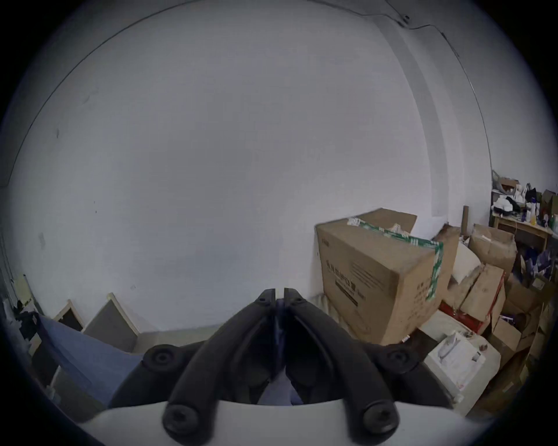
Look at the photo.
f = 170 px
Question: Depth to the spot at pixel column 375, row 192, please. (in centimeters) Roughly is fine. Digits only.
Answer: 101

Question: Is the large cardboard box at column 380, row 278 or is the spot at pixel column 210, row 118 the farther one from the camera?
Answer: spot at pixel column 210, row 118

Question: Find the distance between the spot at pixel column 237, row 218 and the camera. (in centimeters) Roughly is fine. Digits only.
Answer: 85

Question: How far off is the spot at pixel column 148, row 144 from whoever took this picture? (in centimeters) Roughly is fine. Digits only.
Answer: 64

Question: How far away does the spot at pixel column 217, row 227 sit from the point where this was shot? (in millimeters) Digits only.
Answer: 836

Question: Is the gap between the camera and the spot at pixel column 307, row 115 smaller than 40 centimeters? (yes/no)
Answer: no

